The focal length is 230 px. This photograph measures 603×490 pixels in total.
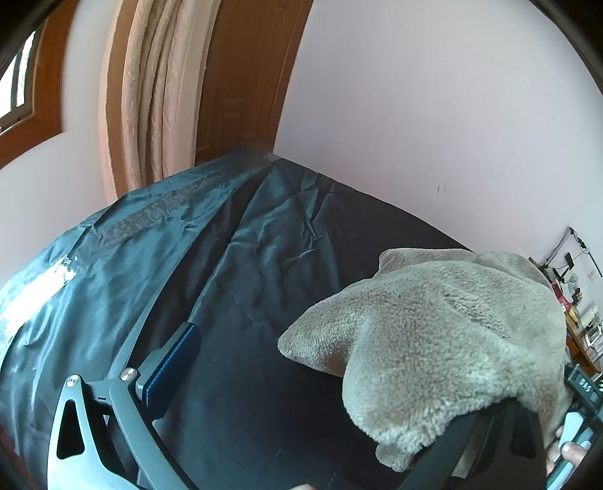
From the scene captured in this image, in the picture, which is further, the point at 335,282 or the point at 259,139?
the point at 259,139

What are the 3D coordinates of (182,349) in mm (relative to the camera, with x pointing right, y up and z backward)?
(-47, -38, -84)

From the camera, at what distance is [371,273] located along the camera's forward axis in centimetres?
29.0

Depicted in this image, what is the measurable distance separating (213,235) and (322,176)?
0.300m

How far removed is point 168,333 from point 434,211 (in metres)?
1.700

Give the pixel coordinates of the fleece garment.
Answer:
(445, 332)

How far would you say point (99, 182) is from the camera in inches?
25.97

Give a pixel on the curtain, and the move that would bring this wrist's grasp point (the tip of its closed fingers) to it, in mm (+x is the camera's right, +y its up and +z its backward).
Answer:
[151, 94], offset (-524, 623, -452)

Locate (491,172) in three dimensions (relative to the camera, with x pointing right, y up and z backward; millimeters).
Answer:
(1274, 550, -1070)

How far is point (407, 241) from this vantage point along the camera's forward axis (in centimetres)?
37.2

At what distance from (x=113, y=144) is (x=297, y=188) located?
0.729 metres

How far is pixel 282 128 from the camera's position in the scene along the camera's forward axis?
1623mm

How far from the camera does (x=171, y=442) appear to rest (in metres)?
0.109

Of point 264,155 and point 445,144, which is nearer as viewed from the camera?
point 264,155

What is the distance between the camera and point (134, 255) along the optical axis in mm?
219

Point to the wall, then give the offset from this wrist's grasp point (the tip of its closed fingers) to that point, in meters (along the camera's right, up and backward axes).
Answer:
[433,113], offset (0.847, 0.916, -0.939)

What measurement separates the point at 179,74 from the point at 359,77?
1118mm

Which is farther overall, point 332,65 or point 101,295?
point 332,65

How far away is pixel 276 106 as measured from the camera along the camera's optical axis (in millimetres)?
1509

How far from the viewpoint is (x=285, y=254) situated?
0.909 feet
